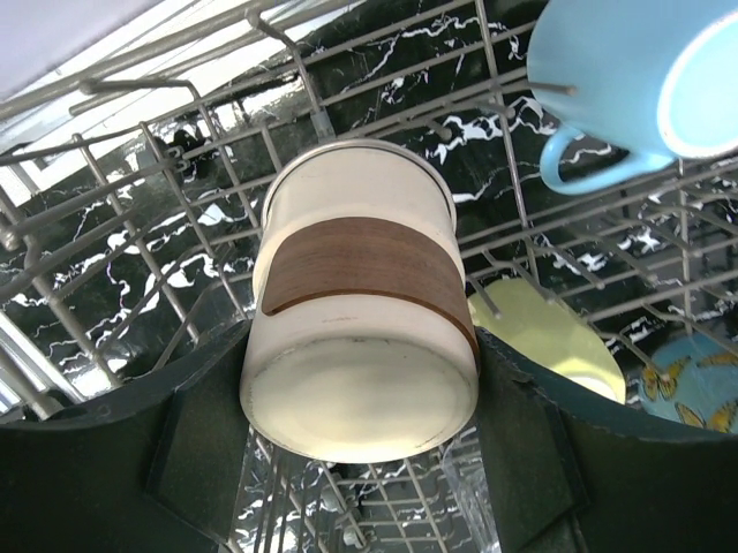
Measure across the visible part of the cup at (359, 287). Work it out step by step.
Actual size ≈ 10.6 cm
Endpoints: (359, 139), (359, 462)
Size in pixels = 462 - 139 = 323 px
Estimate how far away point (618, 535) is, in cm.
6.7
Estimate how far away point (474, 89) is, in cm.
30.2
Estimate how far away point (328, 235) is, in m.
0.12
